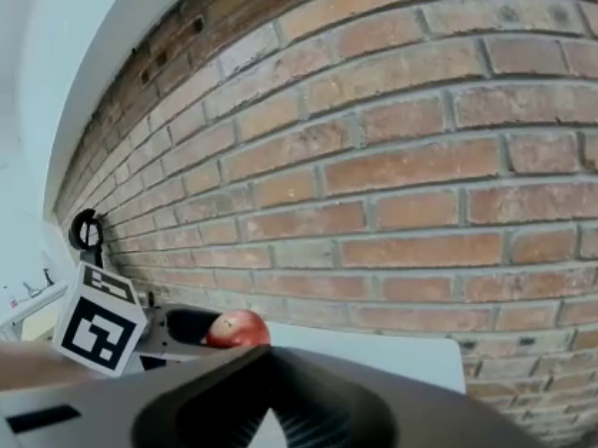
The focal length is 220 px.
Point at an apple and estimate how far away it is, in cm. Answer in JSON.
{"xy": [239, 330], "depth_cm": 23.8}
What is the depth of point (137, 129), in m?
0.446
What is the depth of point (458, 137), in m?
0.196
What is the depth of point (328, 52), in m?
0.223
